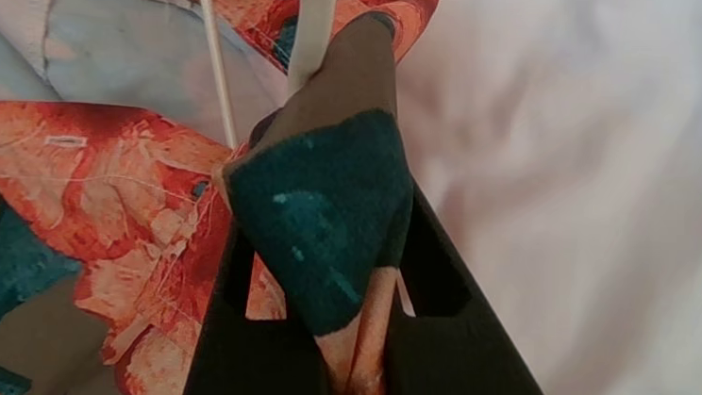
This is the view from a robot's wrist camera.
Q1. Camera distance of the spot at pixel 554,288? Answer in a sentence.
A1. Its depth is about 7.9 inches.

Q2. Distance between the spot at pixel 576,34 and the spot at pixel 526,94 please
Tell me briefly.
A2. Just about 1.0 inches.

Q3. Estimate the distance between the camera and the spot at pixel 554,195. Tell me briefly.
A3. 7.9 inches, roughly.

